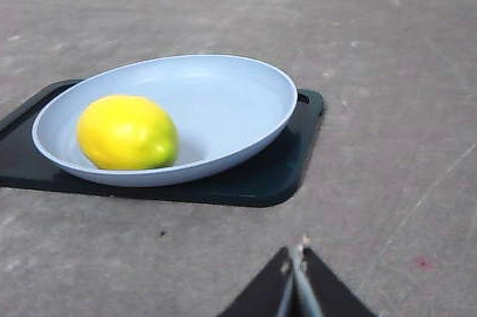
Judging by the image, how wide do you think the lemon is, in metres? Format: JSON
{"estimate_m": 0.065}
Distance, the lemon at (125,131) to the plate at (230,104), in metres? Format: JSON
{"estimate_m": 0.130}
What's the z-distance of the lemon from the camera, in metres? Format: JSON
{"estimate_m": 0.337}
